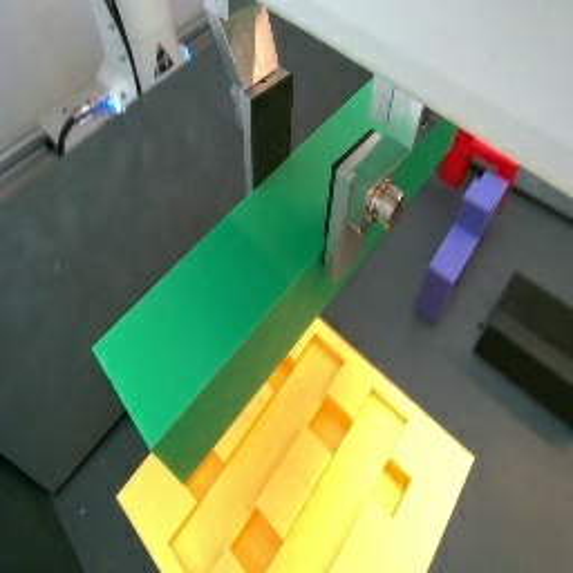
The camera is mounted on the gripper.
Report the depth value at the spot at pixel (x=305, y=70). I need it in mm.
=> About 528 millimetres from the camera.
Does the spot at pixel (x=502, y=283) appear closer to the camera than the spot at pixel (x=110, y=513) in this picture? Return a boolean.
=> False
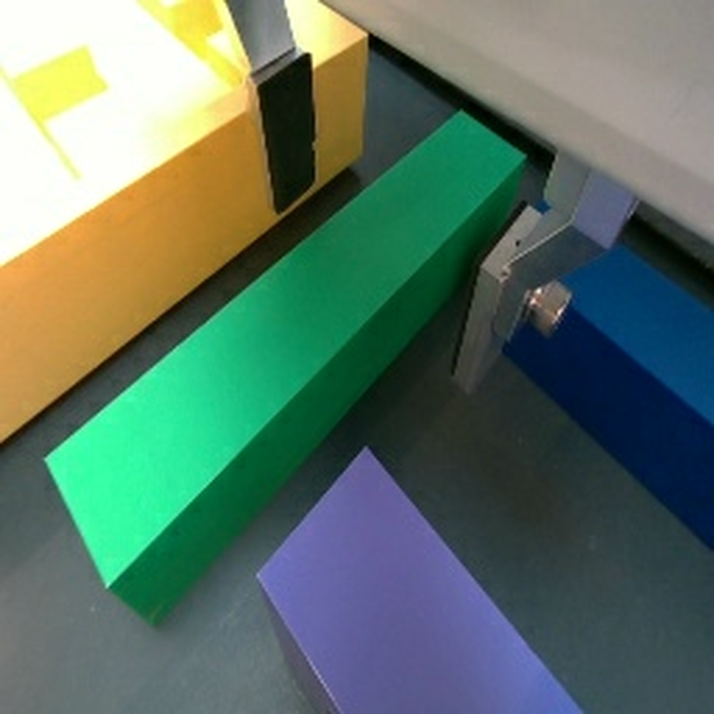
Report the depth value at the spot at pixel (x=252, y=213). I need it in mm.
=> About 199 millimetres from the camera.
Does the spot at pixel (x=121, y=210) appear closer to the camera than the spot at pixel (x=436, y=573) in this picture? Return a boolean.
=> False
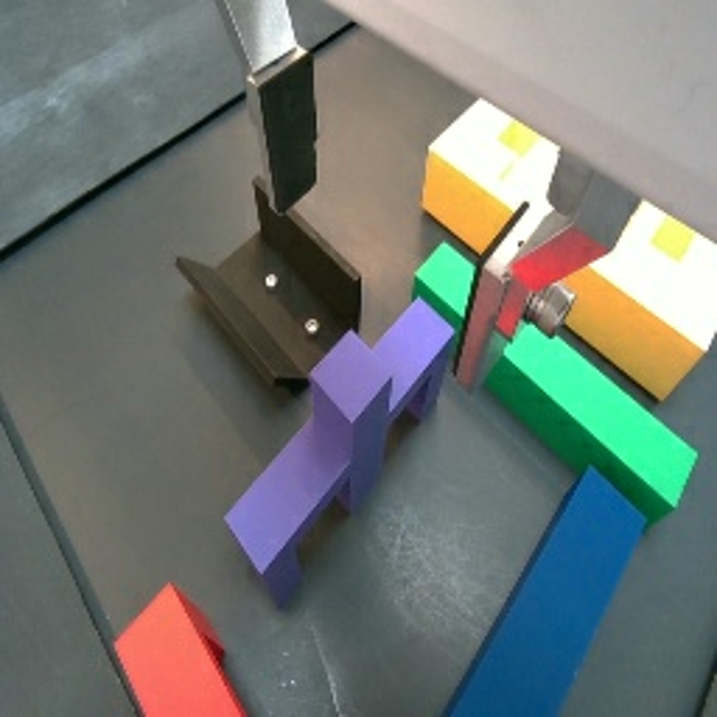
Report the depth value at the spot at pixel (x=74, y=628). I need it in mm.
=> About 248 millimetres from the camera.
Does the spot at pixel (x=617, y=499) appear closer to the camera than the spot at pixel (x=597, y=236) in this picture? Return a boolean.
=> False
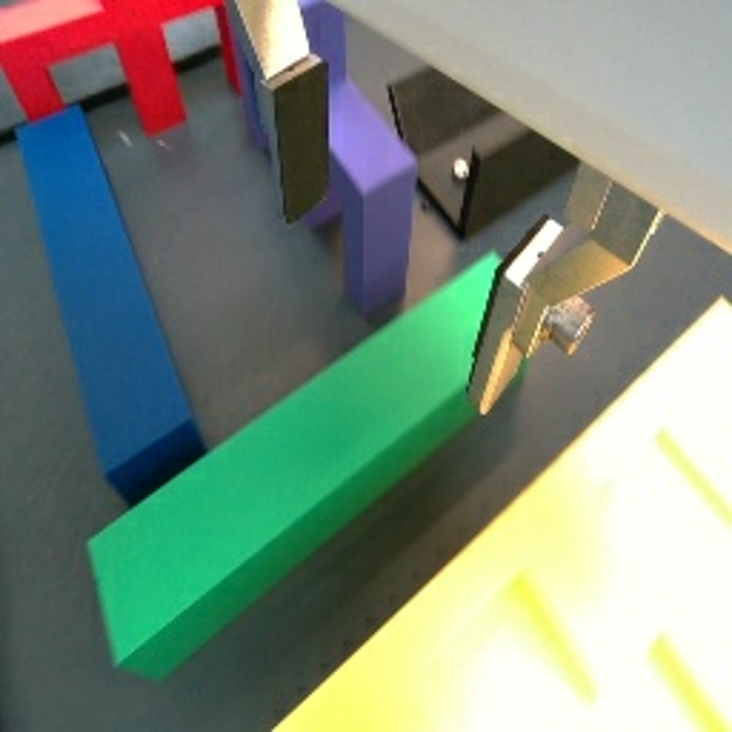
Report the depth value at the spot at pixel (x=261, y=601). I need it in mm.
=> About 187 millimetres from the camera.
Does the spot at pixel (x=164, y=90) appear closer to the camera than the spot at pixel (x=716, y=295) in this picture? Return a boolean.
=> False
